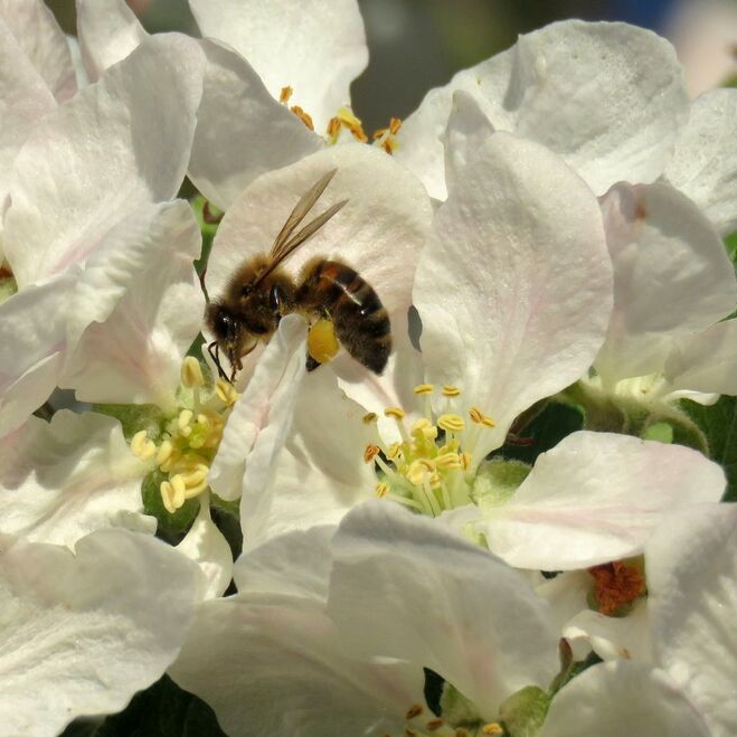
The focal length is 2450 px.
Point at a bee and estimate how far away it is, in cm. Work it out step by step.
Pixel: (306, 298)
Opposite edges: (211, 302), (378, 298)
Size in pixels = √((378 − 211)² + (302 − 298)²) = 167 px
Physical size ≈ 1.1 cm
Distance from the camera = focal length × physical size ÷ size in pixels = 2450 × 1.1 ÷ 167 = 16.1 cm
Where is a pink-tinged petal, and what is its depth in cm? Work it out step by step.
Pixel: (515, 284)
Opposite edges: (489, 452), (530, 143)
Size in pixels = √((530 − 489)² + (452 − 143)²) = 312 px
Physical size ≈ 2.1 cm
Distance from the camera = focal length × physical size ÷ size in pixels = 2450 × 2.1 ÷ 312 = 16.5 cm
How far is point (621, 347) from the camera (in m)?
0.167
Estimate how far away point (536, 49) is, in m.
0.179
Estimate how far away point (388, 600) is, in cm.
14.8
